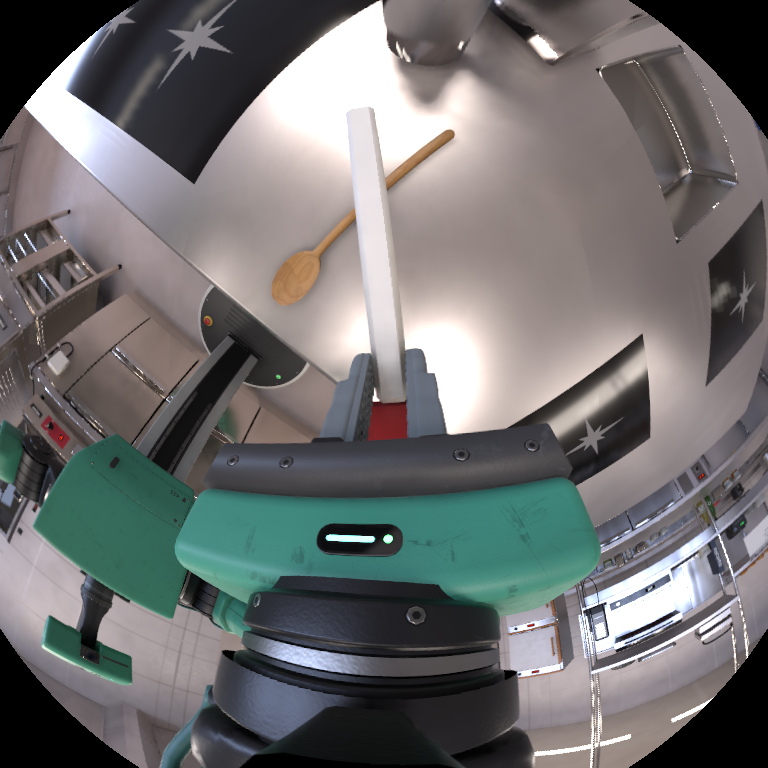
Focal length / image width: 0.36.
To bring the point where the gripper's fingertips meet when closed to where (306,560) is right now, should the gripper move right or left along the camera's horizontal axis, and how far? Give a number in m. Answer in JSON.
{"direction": "left", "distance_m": 0.020}

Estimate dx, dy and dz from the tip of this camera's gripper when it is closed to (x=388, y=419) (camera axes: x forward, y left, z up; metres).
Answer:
(0.003, 0.001, -0.033)

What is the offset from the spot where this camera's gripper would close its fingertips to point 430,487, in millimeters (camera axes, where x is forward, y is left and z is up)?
(-101, -8, -36)

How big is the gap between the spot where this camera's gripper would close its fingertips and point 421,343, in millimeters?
218

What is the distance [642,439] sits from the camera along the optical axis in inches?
19.65

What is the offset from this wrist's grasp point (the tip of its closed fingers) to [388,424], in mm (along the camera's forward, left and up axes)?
(4, 1, -36)

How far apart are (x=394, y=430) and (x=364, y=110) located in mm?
220

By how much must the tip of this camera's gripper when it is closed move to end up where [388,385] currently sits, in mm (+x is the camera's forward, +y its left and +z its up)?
(-6, 1, -12)

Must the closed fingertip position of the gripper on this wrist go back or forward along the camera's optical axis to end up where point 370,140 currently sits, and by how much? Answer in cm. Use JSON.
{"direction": "back", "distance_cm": 3.9}

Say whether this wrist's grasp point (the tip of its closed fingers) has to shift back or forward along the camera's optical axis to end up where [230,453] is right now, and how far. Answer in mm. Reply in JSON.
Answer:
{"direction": "back", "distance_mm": 83}

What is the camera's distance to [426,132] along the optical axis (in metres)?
0.206

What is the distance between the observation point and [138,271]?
42.53 inches

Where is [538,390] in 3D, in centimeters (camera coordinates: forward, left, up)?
(41.3, -26.1, -1.1)

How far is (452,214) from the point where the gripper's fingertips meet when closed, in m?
0.221

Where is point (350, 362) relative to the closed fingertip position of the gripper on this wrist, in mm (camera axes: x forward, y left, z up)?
(232, 52, 20)

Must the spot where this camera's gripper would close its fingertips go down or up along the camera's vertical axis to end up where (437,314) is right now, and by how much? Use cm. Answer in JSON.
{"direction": "up", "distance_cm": 7.9}

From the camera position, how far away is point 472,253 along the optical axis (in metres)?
0.292

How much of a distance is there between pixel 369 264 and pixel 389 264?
0.037 feet

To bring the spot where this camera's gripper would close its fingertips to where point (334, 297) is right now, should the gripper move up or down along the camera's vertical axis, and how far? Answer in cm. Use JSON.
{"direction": "up", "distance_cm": 9.9}
